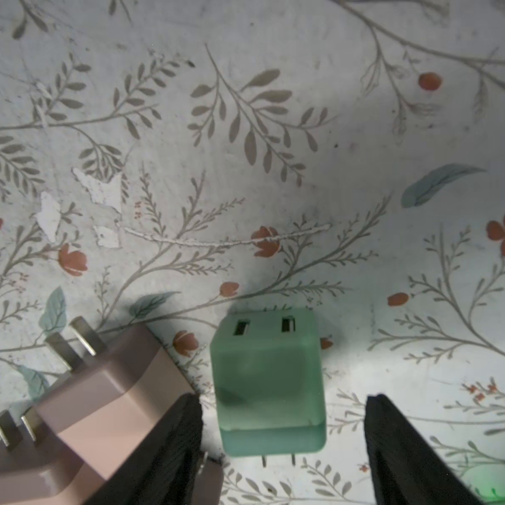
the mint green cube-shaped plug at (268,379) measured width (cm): 3.9
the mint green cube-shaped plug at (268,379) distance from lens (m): 0.100
